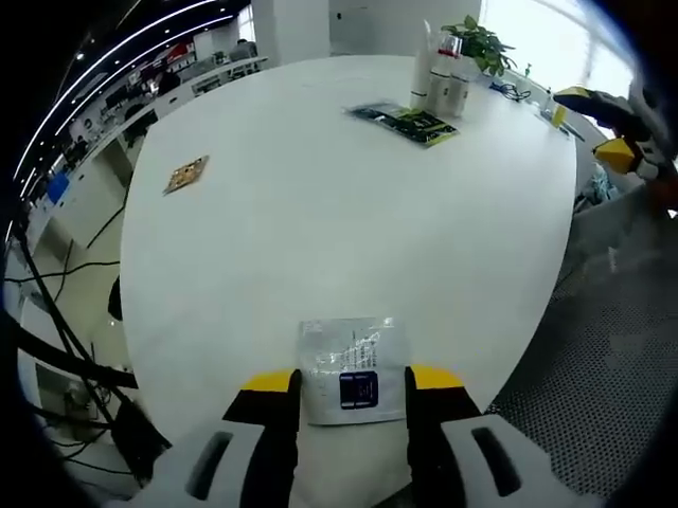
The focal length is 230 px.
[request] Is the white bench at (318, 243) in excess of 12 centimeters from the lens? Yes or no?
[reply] yes
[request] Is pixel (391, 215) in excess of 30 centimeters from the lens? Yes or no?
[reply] no
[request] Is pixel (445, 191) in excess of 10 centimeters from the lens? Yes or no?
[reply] yes
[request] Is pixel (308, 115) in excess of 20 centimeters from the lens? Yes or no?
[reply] yes
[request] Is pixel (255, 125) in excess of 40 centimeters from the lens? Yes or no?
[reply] no
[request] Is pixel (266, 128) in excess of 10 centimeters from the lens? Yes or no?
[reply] yes
